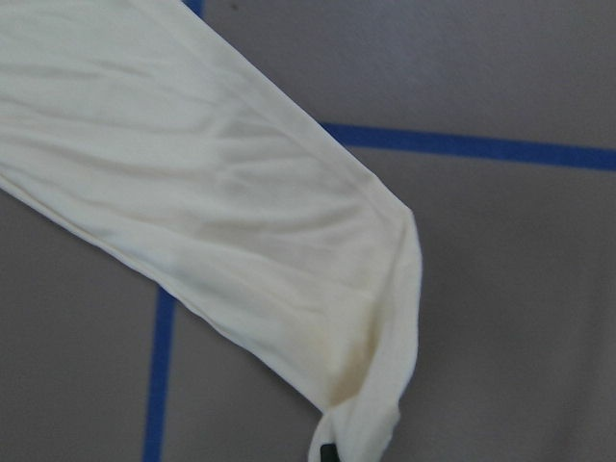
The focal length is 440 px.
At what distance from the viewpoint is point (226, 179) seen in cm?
21.9

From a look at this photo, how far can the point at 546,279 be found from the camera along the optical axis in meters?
0.21

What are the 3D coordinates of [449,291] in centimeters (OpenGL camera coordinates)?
(6.8, -3.0, -21.7)

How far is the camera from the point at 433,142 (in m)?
0.21

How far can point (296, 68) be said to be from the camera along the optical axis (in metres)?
0.22

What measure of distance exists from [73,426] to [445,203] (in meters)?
0.23

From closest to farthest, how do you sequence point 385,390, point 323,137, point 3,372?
point 385,390, point 323,137, point 3,372

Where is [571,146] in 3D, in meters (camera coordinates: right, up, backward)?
(0.124, 0.039, -0.210)

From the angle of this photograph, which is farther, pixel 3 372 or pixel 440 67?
pixel 3 372

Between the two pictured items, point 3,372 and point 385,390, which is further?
point 3,372

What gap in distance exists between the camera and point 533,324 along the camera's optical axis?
0.704ft

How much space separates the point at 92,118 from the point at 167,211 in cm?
6.1

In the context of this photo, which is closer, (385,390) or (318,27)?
(385,390)

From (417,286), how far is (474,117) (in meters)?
0.09

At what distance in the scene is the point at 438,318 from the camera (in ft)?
0.71

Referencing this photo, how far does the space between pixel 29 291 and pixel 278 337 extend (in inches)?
5.25

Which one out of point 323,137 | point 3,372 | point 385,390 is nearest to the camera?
point 385,390

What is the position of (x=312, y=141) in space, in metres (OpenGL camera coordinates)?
(0.002, 0.043, -0.217)

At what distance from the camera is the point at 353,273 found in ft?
0.71

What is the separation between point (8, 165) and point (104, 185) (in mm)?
53

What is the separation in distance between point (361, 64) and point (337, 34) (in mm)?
19

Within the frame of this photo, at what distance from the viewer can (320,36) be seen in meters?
0.22

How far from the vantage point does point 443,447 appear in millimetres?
220
